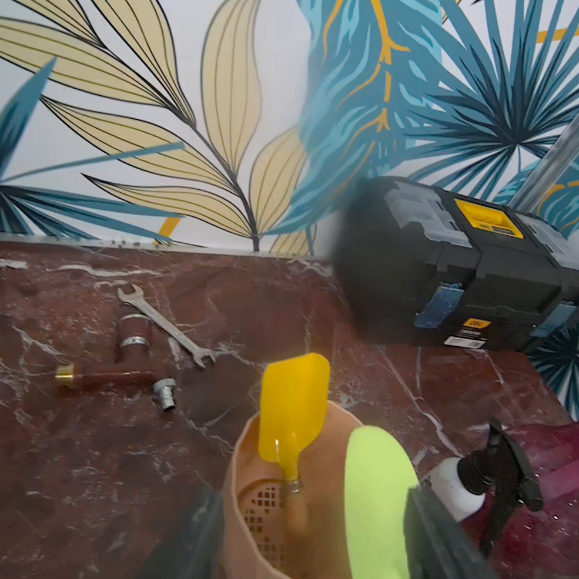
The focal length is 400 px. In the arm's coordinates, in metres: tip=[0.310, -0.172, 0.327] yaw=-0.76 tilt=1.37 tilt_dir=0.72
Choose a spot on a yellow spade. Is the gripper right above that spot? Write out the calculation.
Yellow spade: pixel (295, 380)
Where the gripper would land: below the image
Gap right in the image ≈ 0.057 m
Gap up in the image ≈ 0.164 m
Image right, in the arm's axes = (cos(yaw), sin(yaw)) = (cos(-0.76), sin(-0.76)) = (0.725, -0.689)
Image up, in the arm's axes = (-sin(yaw), cos(yaw)) = (0.689, 0.725)
Move = gap right × image right + gap up × image up = 0.057 × (0.725, -0.689) + 0.164 × (0.689, 0.725) = (0.154, 0.080) m
Goal = tip + move = (0.310, -0.172) + (0.154, 0.080) = (0.464, -0.092) m
Length of the move = √(0.154² + 0.080²) = 0.174 m
Lined up (within 0.02 m)? 0.174 ≥ 0.02, so no
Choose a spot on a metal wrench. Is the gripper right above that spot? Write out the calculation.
Metal wrench: pixel (201, 353)
Where the gripper would land: below the image
Gap right in the image ≈ -0.014 m
Gap up in the image ≈ 0.278 m
Image right, in the arm's axes = (cos(yaw), sin(yaw)) = (cos(-0.76), sin(-0.76)) = (0.725, -0.689)
Image up, in the arm's axes = (-sin(yaw), cos(yaw)) = (0.689, 0.725)
Move = gap right × image right + gap up × image up = -0.014 × (0.725, -0.689) + 0.278 × (0.689, 0.725) = (0.181, 0.211) m
Goal = tip + move = (0.310, -0.172) + (0.181, 0.211) = (0.491, 0.039) m
Length of the move = √(0.181² + 0.211²) = 0.278 m
Lined up (within 0.02 m)? 0.278 ≥ 0.02, so no
